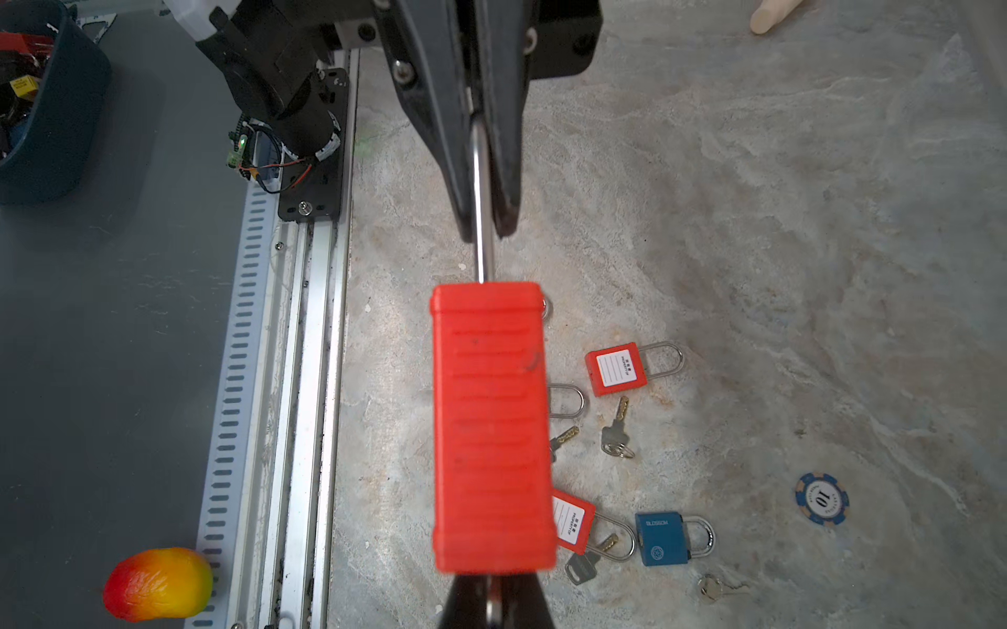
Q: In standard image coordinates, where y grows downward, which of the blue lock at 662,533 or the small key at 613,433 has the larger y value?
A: The blue lock.
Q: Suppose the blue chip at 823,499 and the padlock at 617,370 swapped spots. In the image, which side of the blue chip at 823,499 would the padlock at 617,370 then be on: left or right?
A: Right.
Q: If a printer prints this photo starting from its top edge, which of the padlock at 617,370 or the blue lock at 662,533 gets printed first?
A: The padlock.
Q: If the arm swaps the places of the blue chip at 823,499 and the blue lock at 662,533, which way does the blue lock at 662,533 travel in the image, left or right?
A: Right.
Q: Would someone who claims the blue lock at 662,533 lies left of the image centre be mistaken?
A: Yes.
